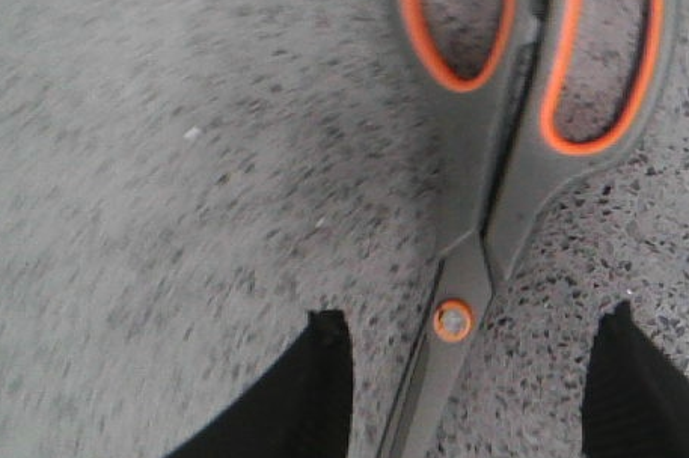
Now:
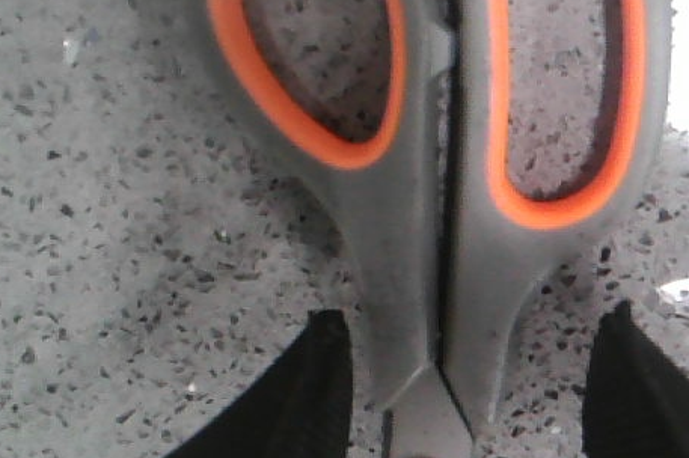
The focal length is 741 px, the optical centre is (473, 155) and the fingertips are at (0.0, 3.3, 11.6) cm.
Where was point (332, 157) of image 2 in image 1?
[447, 82]
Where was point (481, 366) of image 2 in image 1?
[509, 238]
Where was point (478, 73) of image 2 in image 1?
[550, 47]
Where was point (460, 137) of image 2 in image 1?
[529, 88]
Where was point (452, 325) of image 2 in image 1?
[496, 208]
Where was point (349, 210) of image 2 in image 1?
[449, 118]
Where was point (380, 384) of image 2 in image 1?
[440, 240]
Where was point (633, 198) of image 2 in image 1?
[628, 146]
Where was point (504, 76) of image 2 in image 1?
[566, 55]
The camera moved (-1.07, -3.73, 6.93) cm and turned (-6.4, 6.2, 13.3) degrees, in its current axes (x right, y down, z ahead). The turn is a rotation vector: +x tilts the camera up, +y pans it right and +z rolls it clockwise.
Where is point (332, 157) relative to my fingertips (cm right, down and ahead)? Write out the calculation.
Same point in image 1: (447, 82)
Lens distortion: small
Without the rotation = (447, 82) rotated by (6.4, -6.2, -13.3) degrees = (339, 14)
Shift in y = 14 - 157 = -143 px
Pixels from centre = 14 - 155 = -141 px
Depth = (focal length * move down - pixels from centre * move ahead) / shift = (741 * (-3.73) - (-141) * 6.93) / (-143) = (-2763.93 - (-977.13)) / (-143) = -1786.8 / (-143) = 12.5 cm
Right of the camera = (x - centre x) * depth / focal length = (332 - 473) * 12.5 / 741 = -2.4 cm
Down from the camera = (y - centre y) * depth / focal length = (157 - 155) * 12.5 / 741 = 0.0 cm
From the fingertips = (right, down, depth) - fingertips = (-2.4, 0.0, 12.5) - (0.0, 3.3, 11.6) = (-2.4, -3.3, 0.9) cm
Between the fingers? no
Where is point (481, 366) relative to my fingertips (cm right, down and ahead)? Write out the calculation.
Same point in image 1: (509, 238)
Lens distortion: small
Without the rotation = (509, 238) rotated by (6.4, -6.2, -13.3) degrees = (438, 154)
Shift in y = 154 - 366 = -212 px
Pixels from centre = 154 - 155 = -1 px
Depth = (focal length * move down - pixels from centre * move ahead) / shift = (741 * (-3.73) - (-1) * 6.93) / (-212) = (-2763.93 - (-6.93)) / (-212) = -2757 / (-212) = 13.0 cm
Right of the camera = (x - centre x) * depth / focal length = (481 - 473) * 13.0 / 741 = 0.1 cm
Down from the camera = (y - centre y) * depth / focal length = (366 - 155) * 13.0 / 741 = 3.7 cm
From the fingertips = (right, down, depth) - fingertips = (0.1, 3.7, 13.0) - (0.0, 3.3, 11.6) = (0.1, 0.4, 1.4) cm
Between the fingers? maybe
